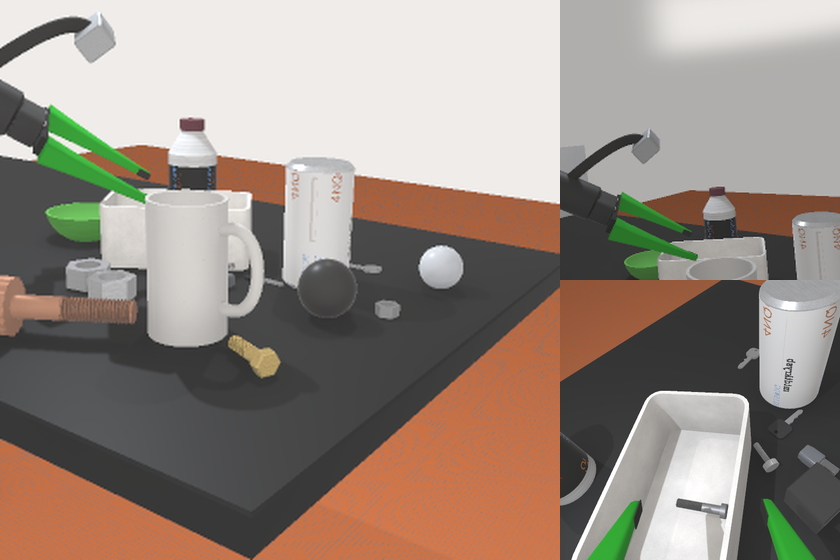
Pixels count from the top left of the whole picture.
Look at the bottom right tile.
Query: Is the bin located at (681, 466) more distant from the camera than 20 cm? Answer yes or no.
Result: Yes
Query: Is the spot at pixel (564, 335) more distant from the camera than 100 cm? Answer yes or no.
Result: Yes
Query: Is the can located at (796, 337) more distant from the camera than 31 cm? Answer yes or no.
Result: No
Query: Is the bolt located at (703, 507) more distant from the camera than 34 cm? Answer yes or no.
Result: No
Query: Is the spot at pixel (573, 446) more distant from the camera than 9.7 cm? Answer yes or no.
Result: Yes
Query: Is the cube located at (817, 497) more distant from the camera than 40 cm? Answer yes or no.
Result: No
